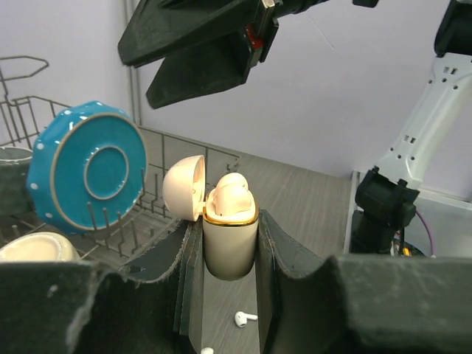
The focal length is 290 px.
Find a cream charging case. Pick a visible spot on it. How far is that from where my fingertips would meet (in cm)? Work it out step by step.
Where the fingertips would meet: pixel (230, 214), depth ~ 14.9 cm
Cream charging case: pixel (230, 232), depth ~ 10.7 cm
Forward = object depth - fingertip depth = 10.7 - 14.9 = -4.2 cm
Right of the fingertips ~ 0.1 cm
Down from the fingertips ~ 0.2 cm
Total distance = sqrt(forward**2 + right**2 + down**2) = sqrt((-4.2)**2 + 0.1**2 + 0.2**2) = 4.2 cm
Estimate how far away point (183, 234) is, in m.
0.103
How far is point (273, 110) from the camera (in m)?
0.803
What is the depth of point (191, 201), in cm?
10.5
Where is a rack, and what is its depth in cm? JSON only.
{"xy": [150, 221], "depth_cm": 54.0}
